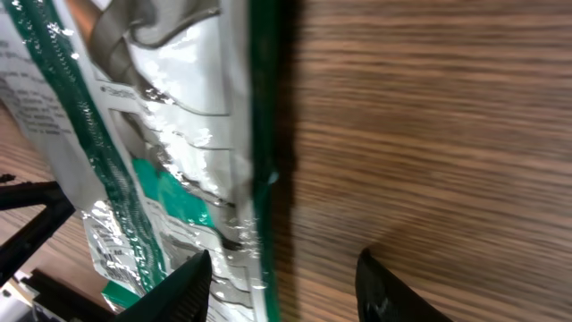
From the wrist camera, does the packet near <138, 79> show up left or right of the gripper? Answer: I'm going with left.
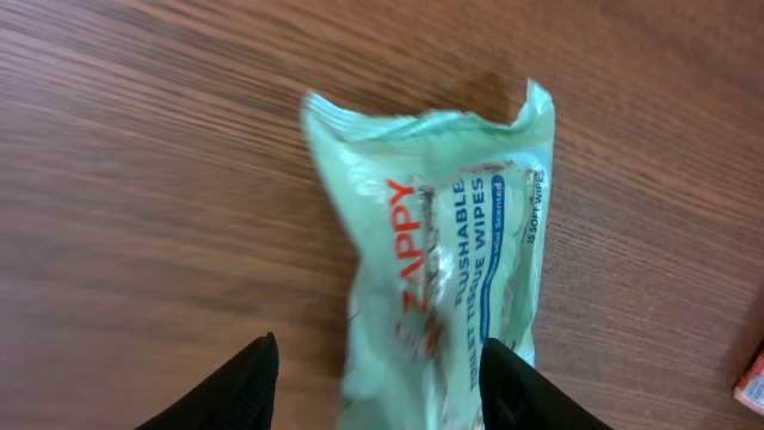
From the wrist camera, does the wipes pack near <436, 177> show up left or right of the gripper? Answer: I'm going with right.
